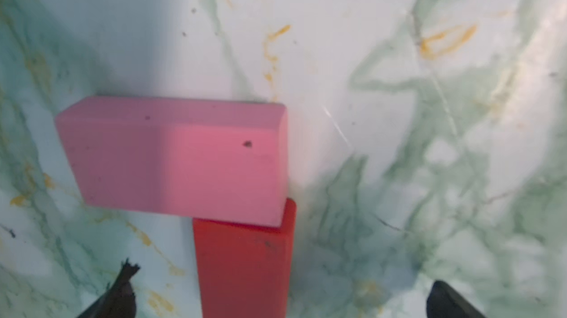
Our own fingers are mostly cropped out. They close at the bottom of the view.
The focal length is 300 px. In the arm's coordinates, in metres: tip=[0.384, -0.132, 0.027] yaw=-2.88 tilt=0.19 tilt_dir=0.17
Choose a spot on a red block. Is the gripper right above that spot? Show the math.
Red block: pixel (243, 283)
Going straight down, the gripper lands at: (275, 294)
Error right in the image ≈ -0.010 m
Error up in the image ≈ 0.003 m
Image right, in the arm's axes = (cos(yaw), sin(yaw)) = (cos(-2.88), sin(-2.88)) = (-0.966, -0.259)
Image up, in the arm's axes = (-sin(yaw), cos(yaw)) = (0.259, -0.966)
Move = error right × image right + error up × image up = -0.010 × (-0.966, -0.259) + 0.003 × (0.259, -0.966) = (0.010, 0.000) m
Goal = tip + move = (0.384, -0.132) + (0.010, 0.000) = (0.394, -0.132) m
Length of the move = √(0.010² + 0.000²) = 0.010 m
Lined up (within 0.02 m)? 0.010 < 0.02, so yes
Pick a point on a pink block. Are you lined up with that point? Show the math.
Pink block: pixel (174, 157)
Going straight down, the gripper lands at: (275, 294)
Error right in the image ≈ -0.026 m
Error up in the image ≈ 0.046 m
Image right, in the arm's axes = (cos(yaw), sin(yaw)) = (cos(-2.88), sin(-2.88)) = (-0.966, -0.259)
Image up, in the arm's axes = (-sin(yaw), cos(yaw)) = (0.259, -0.966)
Move = error right × image right + error up × image up = -0.026 × (-0.966, -0.259) + 0.046 × (0.259, -0.966) = (0.037, -0.038) m
Goal = tip + move = (0.384, -0.132) + (0.037, -0.038) = (0.421, -0.170) m
Length of the move = √(0.037² + (-0.038)²) = 0.053 m
Lined up (within 0.02 m)? 0.053 ≥ 0.02, so no
